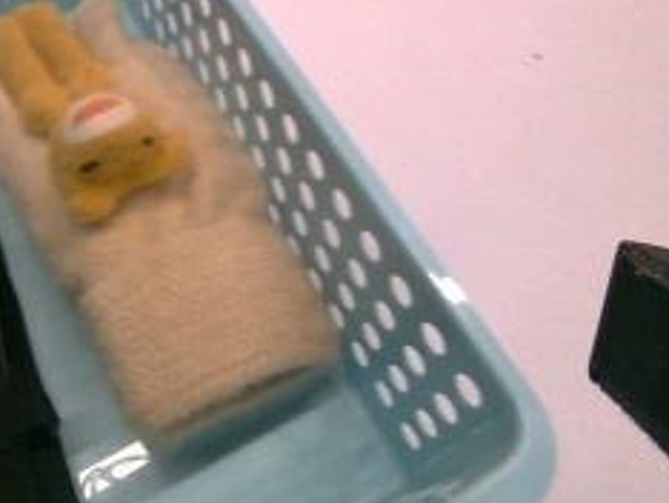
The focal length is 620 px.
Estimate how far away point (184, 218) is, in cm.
19.8
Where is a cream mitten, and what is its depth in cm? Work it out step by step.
Position in the image: (184, 278)
Opposite edges: (51, 262), (246, 159)
Span in the image = sqrt((246 - 51)**2 + (262 - 159)**2) = 221 px
Physical span ~ 7.2 cm
Depth = focal length * physical span / span in the image = 620 * 7.2 / 221 = 20.2 cm
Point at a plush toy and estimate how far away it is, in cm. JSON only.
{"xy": [112, 155], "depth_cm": 18.8}
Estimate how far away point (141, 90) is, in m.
0.221
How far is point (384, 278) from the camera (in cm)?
17.0
